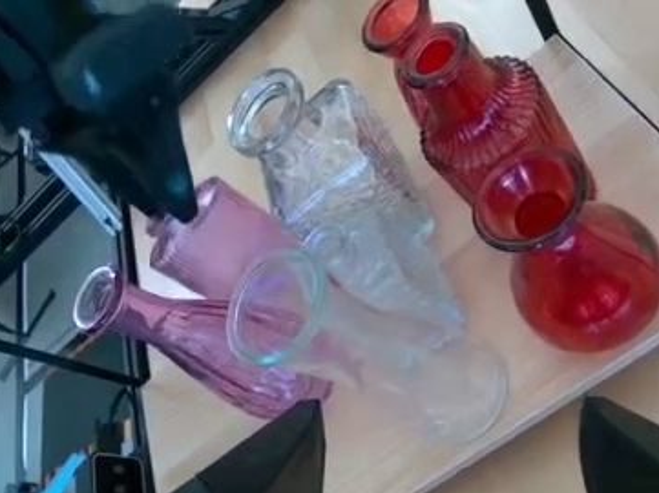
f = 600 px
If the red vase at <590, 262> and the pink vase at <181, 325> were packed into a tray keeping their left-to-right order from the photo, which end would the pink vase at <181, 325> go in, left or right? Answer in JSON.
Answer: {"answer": "left"}
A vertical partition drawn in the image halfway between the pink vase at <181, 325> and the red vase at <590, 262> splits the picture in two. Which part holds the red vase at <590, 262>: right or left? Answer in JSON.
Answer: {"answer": "right"}
